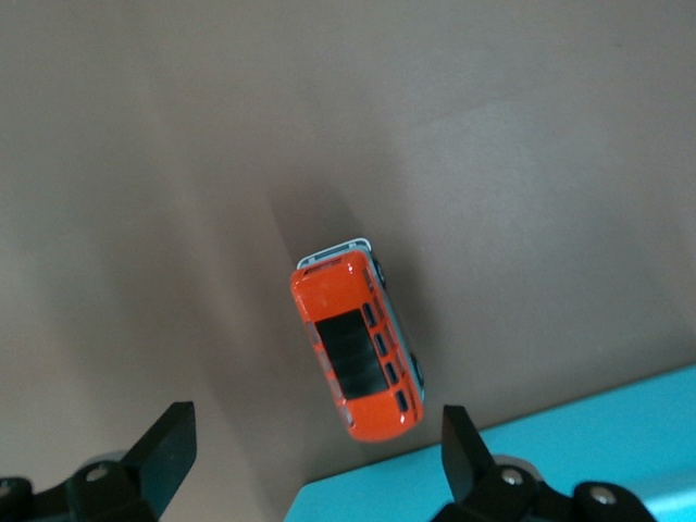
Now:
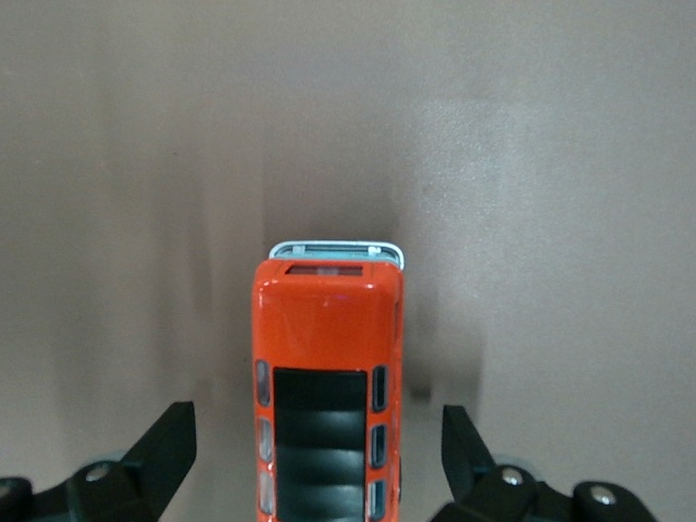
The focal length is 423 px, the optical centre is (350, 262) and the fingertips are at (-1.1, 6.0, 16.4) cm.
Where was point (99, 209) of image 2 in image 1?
[197, 276]
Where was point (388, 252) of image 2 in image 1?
[360, 243]
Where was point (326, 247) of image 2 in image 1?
[325, 253]
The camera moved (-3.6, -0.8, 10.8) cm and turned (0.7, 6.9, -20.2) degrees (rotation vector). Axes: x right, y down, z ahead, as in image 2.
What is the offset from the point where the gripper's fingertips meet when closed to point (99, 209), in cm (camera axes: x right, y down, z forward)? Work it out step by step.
Match in image 1: (197, 276)
Lens distortion: small
Without the rotation = (197, 276) rotated by (-0.7, -6.9, 20.2) degrees = (142, 216)
Shift in x = 142 - 99 = 43 px
Pixels from centre = 142 - 350 = -208 px
Depth = (focal length * move right - pixels from centre * move ahead) / shift = (423 * (-3.6) - (-208) * 10.8) / 43 = (-1522.8 - (-2246.4)) / 43 = 723.6 / 43 = 16.8 cm
Right of the camera = (x - centre x) * depth / focal length = (99 - 350) * 16.8 / 423 = -10.0 cm
Down from the camera = (y - centre y) * depth / focal length = (209 - 262) * 16.8 / 423 = -2.1 cm
Offset = (right, down, depth) - fingertips = (-10.0, -2.1, 16.8) - (-1.1, 6.0, 16.4) = (-8.9, -8.1, 0.4) cm
Between the fingers? no
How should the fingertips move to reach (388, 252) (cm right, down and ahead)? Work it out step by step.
Match in image 1: (360, 243)
Lens distortion: small
Without the rotation = (360, 243) rotated by (-0.7, -6.9, 20.2) degrees = (315, 244)
Shift in x = 315 - 388 = -73 px
Pixels from centre = 315 - 350 = -35 px
Depth = (focal length * move right - pixels from centre * move ahead) / shift = (423 * (-3.6) - (-35) * 10.8) / (-73) = (-1522.8 - (-378)) / (-73) = -1144.8 / (-73) = 15.7 cm
Right of the camera = (x - centre x) * depth / focal length = (388 - 350) * 15.7 / 423 = 1.4 cm
Down from the camera = (y - centre y) * depth / focal length = (252 - 262) * 15.7 / 423 = -0.4 cm
Offset = (right, down, depth) - fingertips = (1.4, -0.4, 15.7) - (-1.1, 6.0, 16.4) = (2.5, -6.4, -0.7) cm
Between the fingers? no
